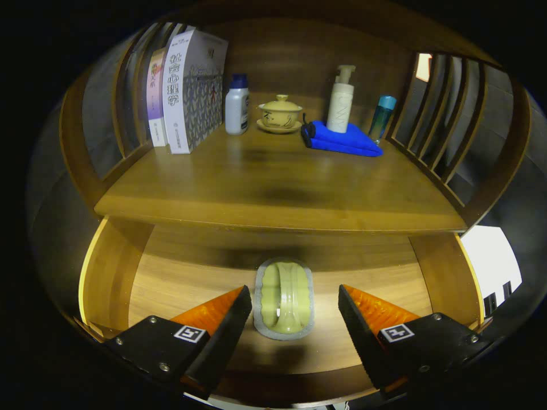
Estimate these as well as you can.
In this image, is the pump bottle located at x=341, y=99 over 19 inches away from the camera? (Y/N)
N
In this image, is the saucer located at x=279, y=130 over 6 inches away from the camera? (Y/N)
Y
In this image, is the blue cap located at x=239, y=81 over 21 inches away from the camera? (Y/N)
N
